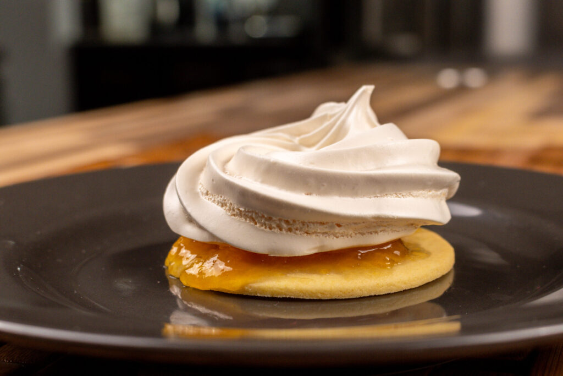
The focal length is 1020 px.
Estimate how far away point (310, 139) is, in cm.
27.2
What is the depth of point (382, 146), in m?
0.251
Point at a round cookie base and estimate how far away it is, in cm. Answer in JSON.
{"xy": [358, 276], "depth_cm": 24.2}
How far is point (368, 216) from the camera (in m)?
0.238
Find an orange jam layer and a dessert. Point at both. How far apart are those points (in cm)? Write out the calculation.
Orange jam layer: at (264, 266), depth ~ 24.4 cm
Dessert: at (312, 210), depth ~ 23.5 cm
Offset across the image ~ 1.8 cm
Depth offset = 24.4 - 23.5 = 0.9 cm
Total distance = sqrt(offset across the image**2 + depth offset**2) = sqrt(1.8**2 + 0.9**2) = 2.0 cm
